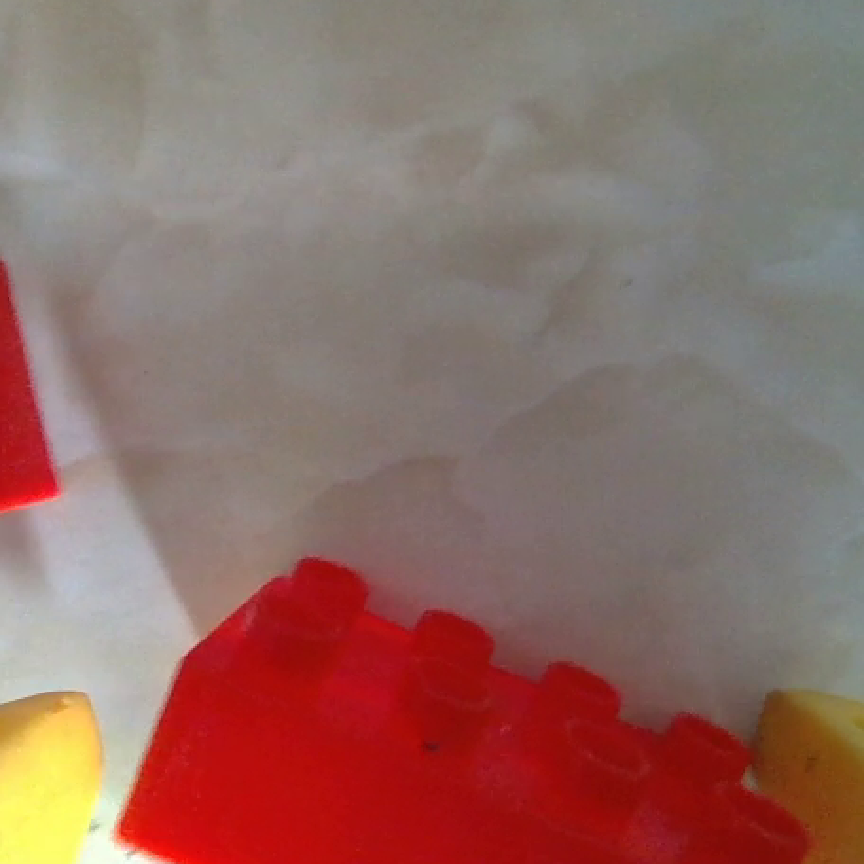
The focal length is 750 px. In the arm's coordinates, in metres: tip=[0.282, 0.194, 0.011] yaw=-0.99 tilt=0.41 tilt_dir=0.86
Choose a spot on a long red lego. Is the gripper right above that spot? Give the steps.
Long red lego: at (461, 764)
Going straight down, the gripper lands at: (429, 731)
Offset right in the picture ≈ 0.005 m
Offset up in the picture ≈ 0.006 m, after correcting for the viewing angle (in raw pixels, the point is below the landing spot)
Picture right, in the arm's axes = (cos(yaw), sin(yaw)) = (cos(-0.99), sin(-0.99)) = (0.549, -0.836)
Picture up, in the arm's axes = (-sin(yaw), cos(yaw)) = (0.836, 0.549)
Move = offset right × picture right + offset up × picture up = 0.005 × (0.549, -0.836) + 0.006 × (0.836, 0.549) = (0.008, -0.001) m
Target = tip + move = (0.282, 0.194) + (0.008, -0.001) = (0.290, 0.193) m
Length of the move = √(0.008² + (-0.001)²) = 0.008 m
Lined up (within 0.02 m)? 0.008 < 0.02, so yes
